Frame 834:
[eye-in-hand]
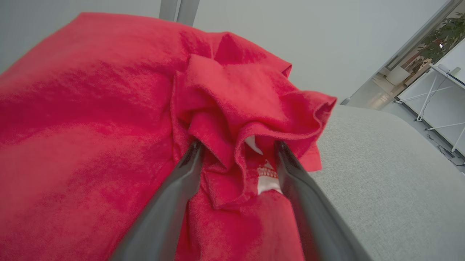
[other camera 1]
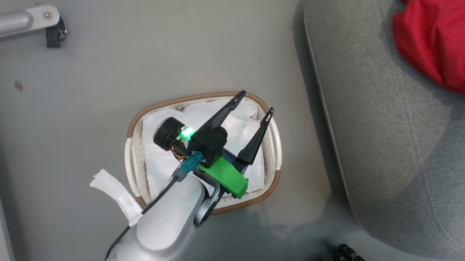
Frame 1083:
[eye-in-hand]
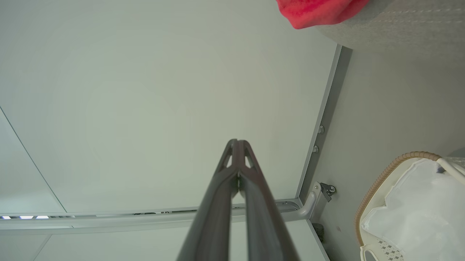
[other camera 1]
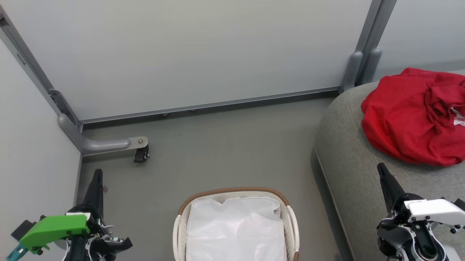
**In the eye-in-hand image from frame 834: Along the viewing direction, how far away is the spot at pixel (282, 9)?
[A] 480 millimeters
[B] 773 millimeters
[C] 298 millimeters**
[A] 480 millimeters

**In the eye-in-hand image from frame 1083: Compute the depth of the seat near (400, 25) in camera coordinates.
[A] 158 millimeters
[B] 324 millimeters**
[A] 158 millimeters

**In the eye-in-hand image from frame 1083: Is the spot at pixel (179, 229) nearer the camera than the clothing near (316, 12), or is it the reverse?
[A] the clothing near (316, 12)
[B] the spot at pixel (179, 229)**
[A] the clothing near (316, 12)

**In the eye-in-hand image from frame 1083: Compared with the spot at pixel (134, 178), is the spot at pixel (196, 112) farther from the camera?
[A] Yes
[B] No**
[B] No

